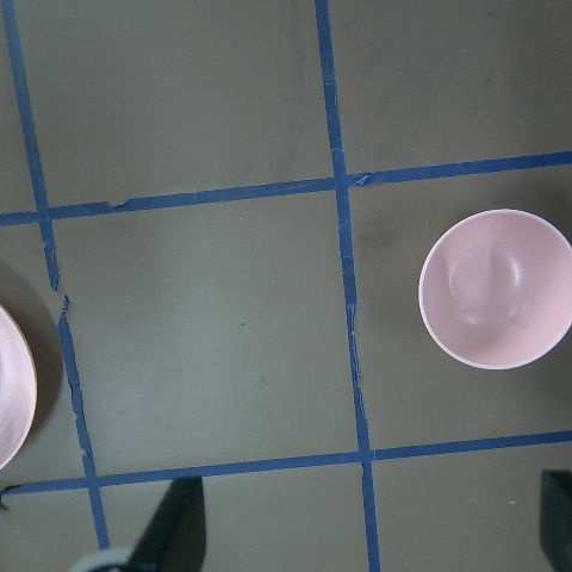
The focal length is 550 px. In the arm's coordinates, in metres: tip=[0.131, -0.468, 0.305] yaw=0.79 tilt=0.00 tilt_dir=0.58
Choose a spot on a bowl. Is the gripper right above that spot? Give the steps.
Bowl: at (501, 279)
Spot straight below the gripper: (343, 318)
Error right in the image: about 0.129 m
Error up in the image: about 0.031 m
Image right, in the arm's axes = (cos(yaw), sin(yaw)) = (cos(0.79), sin(0.79)) = (0.704, 0.710)
Image up, in the arm's axes = (-sin(yaw), cos(yaw)) = (-0.710, 0.704)
Move = error right * image right + error up * image up = 0.129 * (0.704, 0.710) + 0.031 * (-0.710, 0.704) = (0.069, 0.113) m
Target = tip + move = (0.131, -0.468) + (0.069, 0.113) = (0.200, -0.355) m
Distance to move = sqrt(0.069^2 + 0.113^2) = 0.132 m
Lined up (within 0.02 m)? 0.132 >= 0.02, so no
